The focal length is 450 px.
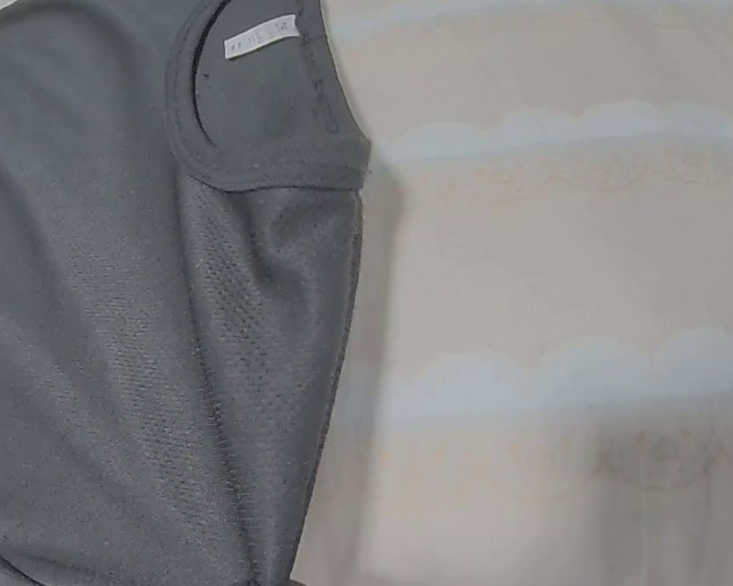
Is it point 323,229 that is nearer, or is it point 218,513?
point 218,513

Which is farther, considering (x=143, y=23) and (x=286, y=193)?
(x=143, y=23)

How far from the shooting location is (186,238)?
13.2 centimetres

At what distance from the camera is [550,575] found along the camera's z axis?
88 mm

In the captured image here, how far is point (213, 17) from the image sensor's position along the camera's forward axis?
0.187 metres

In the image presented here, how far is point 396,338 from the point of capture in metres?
0.114

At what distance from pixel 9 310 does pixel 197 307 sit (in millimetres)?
93

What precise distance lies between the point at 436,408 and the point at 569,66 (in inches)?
4.84

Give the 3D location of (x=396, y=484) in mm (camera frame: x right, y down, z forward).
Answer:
(8, 43, 99)

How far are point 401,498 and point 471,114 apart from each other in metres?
0.114

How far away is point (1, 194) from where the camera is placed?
0.559 ft

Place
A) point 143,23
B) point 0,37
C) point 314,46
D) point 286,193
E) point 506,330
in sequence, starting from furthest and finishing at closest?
1. point 0,37
2. point 143,23
3. point 314,46
4. point 286,193
5. point 506,330

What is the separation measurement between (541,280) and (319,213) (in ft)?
0.197

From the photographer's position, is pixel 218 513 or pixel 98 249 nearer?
pixel 218 513

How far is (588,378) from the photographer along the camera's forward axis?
0.336 ft

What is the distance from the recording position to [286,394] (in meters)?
0.104

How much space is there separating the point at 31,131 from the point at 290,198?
0.164 m

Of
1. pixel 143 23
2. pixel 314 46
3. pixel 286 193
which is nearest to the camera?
pixel 286 193

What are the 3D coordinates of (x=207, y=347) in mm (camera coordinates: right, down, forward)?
(-42, 14, 115)

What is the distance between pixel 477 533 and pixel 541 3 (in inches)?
7.24

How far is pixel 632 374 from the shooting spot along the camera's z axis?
3.98 inches

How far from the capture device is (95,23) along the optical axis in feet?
0.693

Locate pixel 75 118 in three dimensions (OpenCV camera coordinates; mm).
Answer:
(-131, -87, 179)
